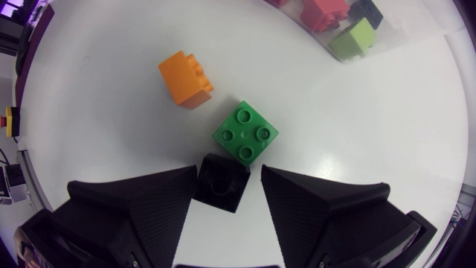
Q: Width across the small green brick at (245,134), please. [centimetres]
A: 3.1cm.
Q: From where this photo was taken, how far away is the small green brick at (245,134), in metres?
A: 0.107m.
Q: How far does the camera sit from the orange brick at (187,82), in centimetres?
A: 9.8cm.
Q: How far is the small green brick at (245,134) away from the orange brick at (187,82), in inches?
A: 1.9in.
